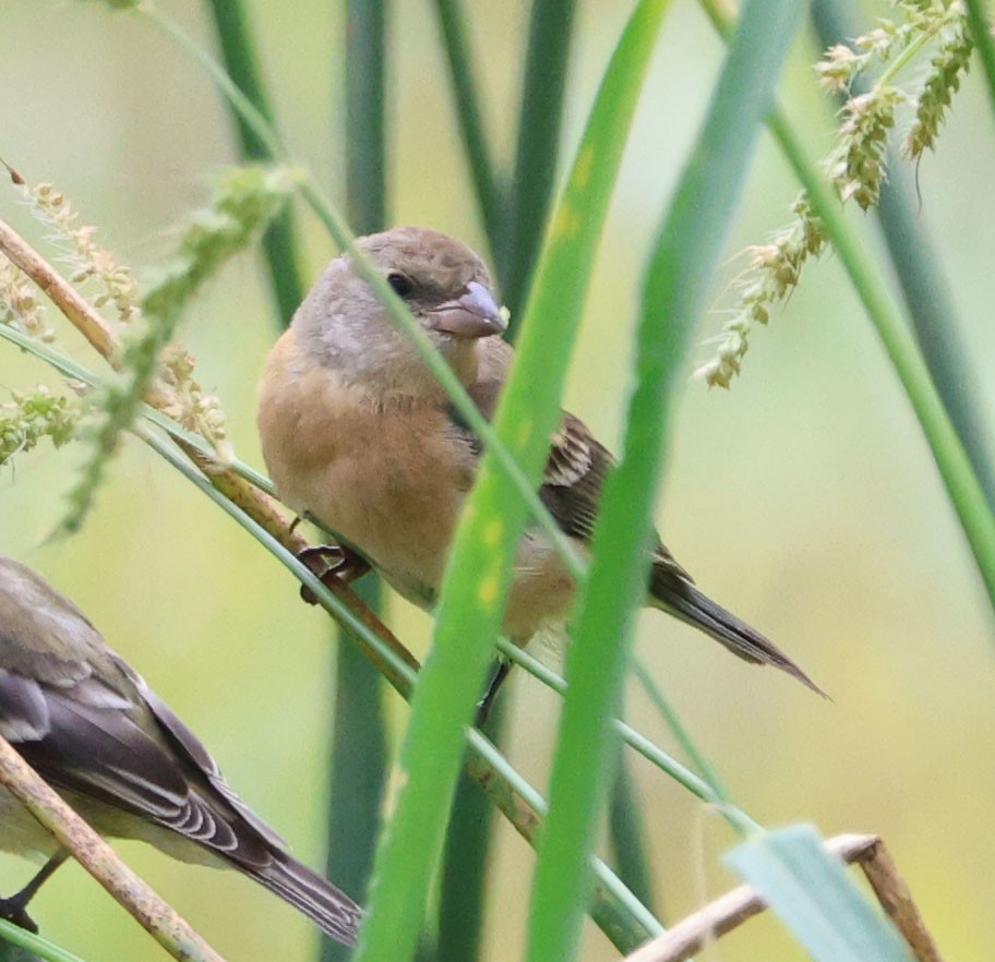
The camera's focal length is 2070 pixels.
The width across the bird @ 427,453 works out to 2 in.
The bird @ 427,453 appears at a camera distance of 15 in.
